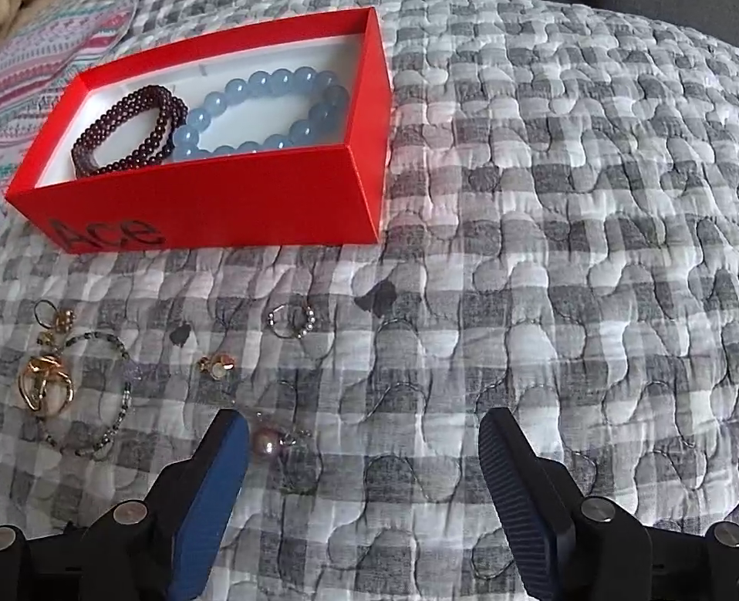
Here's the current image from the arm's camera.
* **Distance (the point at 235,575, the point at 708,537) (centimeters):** 14.8
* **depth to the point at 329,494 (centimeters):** 15.4
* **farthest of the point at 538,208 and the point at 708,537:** point at 538,208
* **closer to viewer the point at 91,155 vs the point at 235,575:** point at 235,575
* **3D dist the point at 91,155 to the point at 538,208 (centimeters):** 21.8
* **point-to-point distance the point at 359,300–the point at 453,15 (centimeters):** 21.4
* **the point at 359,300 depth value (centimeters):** 18.7
